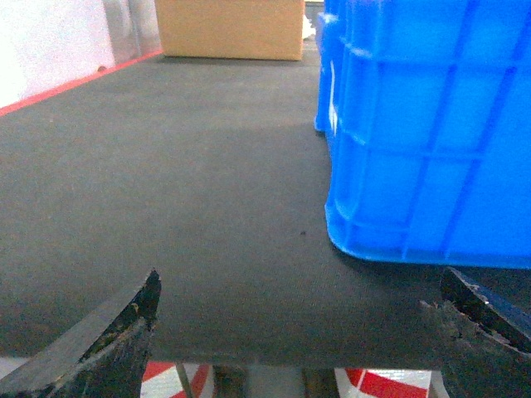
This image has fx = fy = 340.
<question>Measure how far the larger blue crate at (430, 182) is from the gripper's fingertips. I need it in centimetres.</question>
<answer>14.3cm</answer>
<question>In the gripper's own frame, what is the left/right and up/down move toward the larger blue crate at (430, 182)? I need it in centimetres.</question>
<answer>8.9cm right; 2.3cm down</answer>
